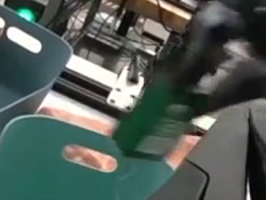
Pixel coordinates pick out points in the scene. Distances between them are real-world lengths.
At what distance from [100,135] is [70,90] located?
31.1 cm

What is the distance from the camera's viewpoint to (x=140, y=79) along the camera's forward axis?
3.020 feet

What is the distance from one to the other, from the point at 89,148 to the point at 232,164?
427 millimetres

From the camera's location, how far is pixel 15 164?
48.1 centimetres

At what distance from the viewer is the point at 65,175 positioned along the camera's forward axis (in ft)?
1.650

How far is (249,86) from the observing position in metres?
0.352

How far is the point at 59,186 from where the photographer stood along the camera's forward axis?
506 mm

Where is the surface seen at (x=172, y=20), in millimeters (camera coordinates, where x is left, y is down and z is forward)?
(-159, -317, 1711)

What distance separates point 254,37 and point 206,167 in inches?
11.76

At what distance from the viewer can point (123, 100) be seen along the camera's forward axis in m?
0.807

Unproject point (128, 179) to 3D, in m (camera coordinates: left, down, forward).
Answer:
(0.003, 0.087, 0.499)

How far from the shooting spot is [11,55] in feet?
2.275

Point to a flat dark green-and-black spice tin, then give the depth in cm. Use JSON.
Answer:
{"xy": [154, 126], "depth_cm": 39.9}

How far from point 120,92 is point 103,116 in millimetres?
83

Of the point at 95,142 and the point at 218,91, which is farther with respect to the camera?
the point at 95,142

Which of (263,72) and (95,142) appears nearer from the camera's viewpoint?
(263,72)

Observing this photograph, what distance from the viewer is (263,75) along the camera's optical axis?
336 mm
